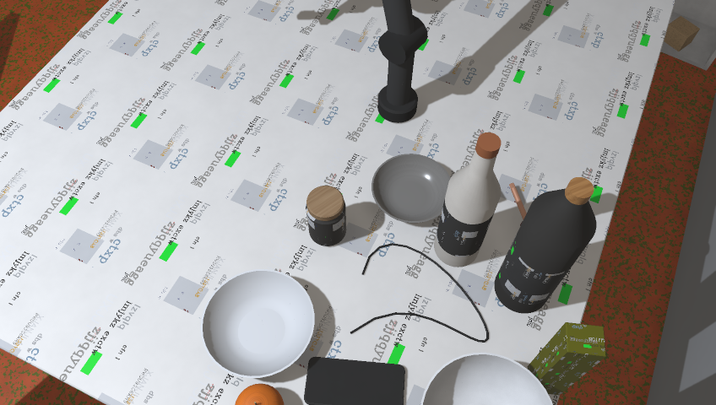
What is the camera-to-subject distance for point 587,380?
1.56 m

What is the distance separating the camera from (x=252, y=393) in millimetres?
854

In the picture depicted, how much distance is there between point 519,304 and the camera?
95.2 centimetres

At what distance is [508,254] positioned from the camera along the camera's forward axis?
909 mm

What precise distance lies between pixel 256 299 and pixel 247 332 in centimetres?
5.4

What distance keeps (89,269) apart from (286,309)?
341 millimetres

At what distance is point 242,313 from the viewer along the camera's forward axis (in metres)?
0.97

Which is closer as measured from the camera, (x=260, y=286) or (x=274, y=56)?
(x=260, y=286)

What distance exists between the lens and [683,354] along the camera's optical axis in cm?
142.4

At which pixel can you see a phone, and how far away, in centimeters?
(353, 382), 91.5 centimeters

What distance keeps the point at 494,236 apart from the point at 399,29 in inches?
15.01

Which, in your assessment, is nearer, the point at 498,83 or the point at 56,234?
the point at 56,234

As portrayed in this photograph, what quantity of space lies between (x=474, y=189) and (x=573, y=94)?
1.630 feet

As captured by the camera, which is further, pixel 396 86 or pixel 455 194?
pixel 396 86

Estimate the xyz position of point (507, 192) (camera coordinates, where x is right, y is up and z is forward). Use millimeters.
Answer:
(266, 17, 1094)

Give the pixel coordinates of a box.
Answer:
[568, 356]

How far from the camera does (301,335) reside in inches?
37.01

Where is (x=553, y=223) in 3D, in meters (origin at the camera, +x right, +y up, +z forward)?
(0.245, -0.026, 0.768)

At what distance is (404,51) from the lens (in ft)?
3.29
